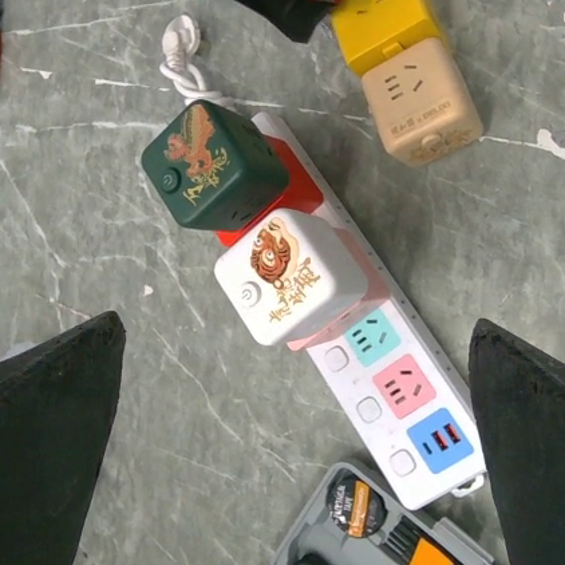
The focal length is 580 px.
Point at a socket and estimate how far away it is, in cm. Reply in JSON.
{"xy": [422, 106], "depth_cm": 35.4}
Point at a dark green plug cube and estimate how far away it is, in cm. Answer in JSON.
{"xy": [216, 173], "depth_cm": 31.5}
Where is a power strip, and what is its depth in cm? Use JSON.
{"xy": [394, 380], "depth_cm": 39.5}
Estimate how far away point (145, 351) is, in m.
0.531
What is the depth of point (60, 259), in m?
0.576
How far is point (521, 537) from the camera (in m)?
0.109
